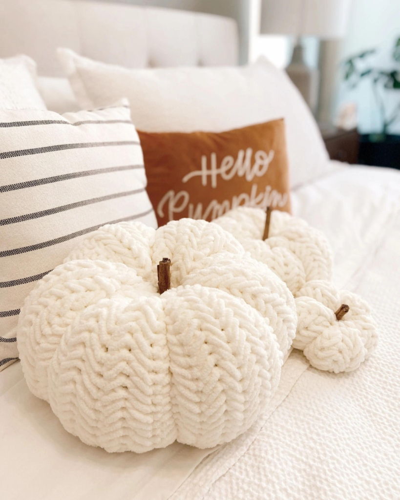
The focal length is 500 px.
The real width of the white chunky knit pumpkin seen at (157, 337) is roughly 268 millimetres.
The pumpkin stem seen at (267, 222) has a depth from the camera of 843 millimetres.
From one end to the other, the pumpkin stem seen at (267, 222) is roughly 55 millimetres.
